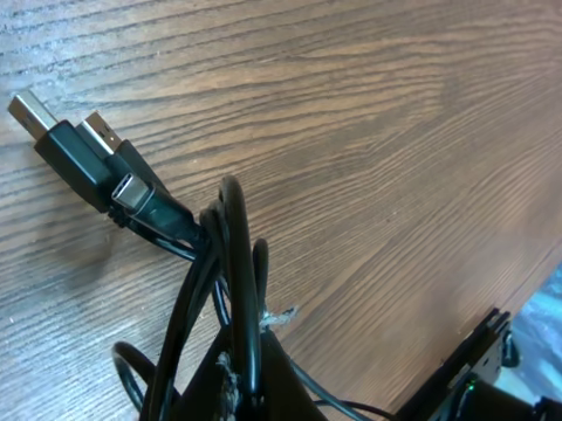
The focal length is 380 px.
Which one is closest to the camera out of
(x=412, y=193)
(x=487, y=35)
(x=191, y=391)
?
(x=191, y=391)

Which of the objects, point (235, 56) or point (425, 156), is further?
point (425, 156)

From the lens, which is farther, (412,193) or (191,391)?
(412,193)

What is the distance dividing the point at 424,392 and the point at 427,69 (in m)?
0.340

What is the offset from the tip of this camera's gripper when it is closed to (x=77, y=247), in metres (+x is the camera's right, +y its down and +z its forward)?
(-0.087, -0.017, 0.075)

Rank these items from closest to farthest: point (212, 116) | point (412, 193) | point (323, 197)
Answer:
point (212, 116) → point (323, 197) → point (412, 193)

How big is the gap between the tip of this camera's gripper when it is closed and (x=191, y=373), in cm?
15.6

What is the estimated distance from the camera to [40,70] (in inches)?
5.84

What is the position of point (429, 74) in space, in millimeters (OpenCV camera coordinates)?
(126, -117, 335)

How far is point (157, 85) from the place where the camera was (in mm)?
182

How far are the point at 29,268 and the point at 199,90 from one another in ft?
0.386

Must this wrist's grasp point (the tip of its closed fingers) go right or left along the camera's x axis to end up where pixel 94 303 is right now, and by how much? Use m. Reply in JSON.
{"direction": "left", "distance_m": 0.084}

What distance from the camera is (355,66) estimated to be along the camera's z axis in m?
0.272

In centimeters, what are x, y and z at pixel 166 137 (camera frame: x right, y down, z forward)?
(-5.8, -3.7, 18.9)

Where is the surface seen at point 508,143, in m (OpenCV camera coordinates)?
(0.272, -0.081, 0.473)

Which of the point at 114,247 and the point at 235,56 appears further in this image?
the point at 235,56

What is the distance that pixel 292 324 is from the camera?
0.278 m

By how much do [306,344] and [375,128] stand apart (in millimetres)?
175

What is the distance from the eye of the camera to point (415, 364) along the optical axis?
0.417 metres

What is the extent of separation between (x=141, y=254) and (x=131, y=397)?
0.078 m

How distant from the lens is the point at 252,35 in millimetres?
212

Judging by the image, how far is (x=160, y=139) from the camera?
0.188m

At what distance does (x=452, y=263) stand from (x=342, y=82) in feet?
0.867

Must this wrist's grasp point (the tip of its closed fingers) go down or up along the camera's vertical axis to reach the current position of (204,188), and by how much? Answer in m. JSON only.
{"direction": "up", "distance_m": 0.046}

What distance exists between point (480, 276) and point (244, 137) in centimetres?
40.3

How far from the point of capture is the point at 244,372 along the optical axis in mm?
70

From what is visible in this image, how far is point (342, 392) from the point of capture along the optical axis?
13.24 inches
